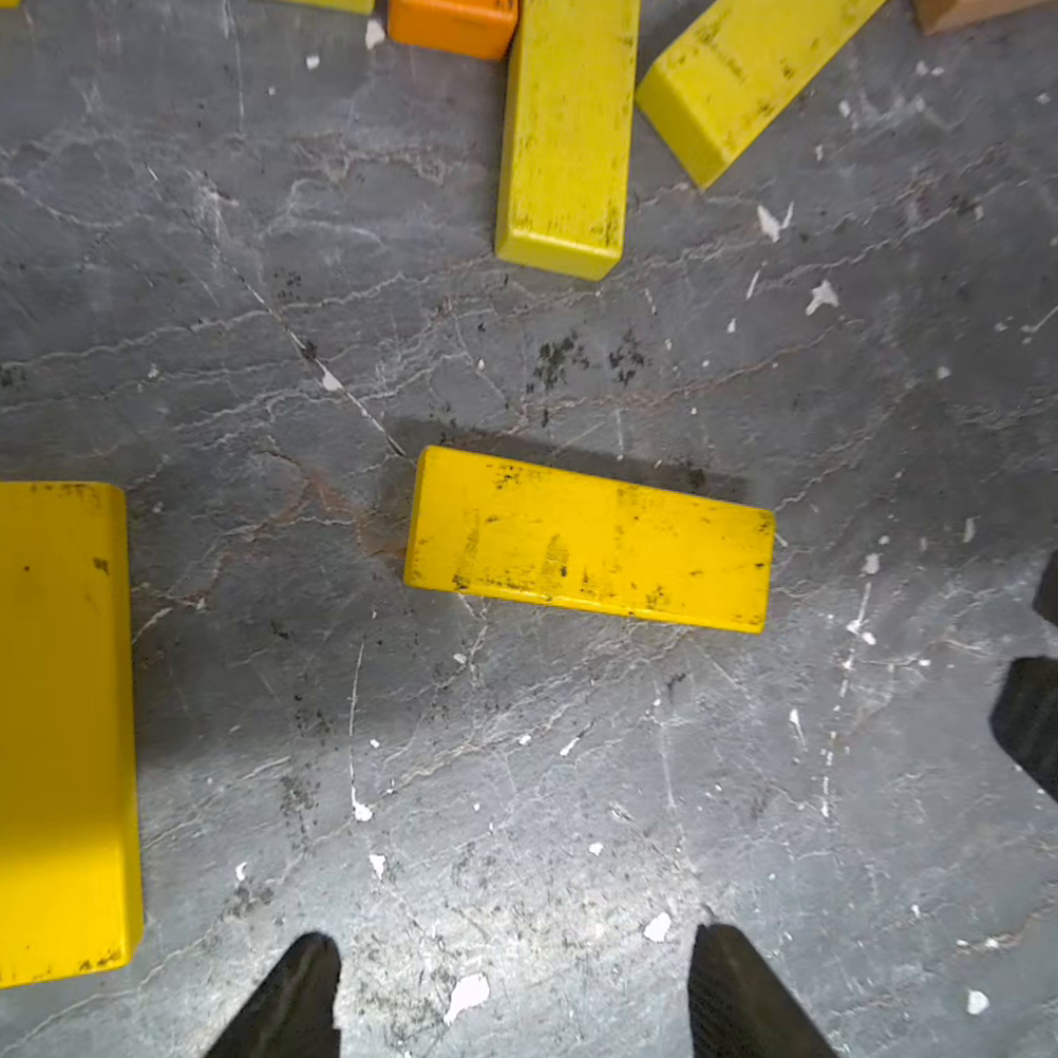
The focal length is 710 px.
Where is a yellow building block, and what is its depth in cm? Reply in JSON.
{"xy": [741, 63], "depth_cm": 17.8}
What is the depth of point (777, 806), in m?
0.195
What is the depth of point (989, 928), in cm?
21.5
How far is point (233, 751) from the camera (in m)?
0.157
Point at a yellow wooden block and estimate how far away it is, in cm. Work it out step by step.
Location: (558, 200)
Endpoints: (506, 120), (630, 129)
Apparent size = √((630 − 506)² + (129 − 120)²) = 124 px
Physical size ≈ 3.0 cm
Depth = focal length × physical size / apparent size = 710 × 3.0 / 124 = 17.2 cm
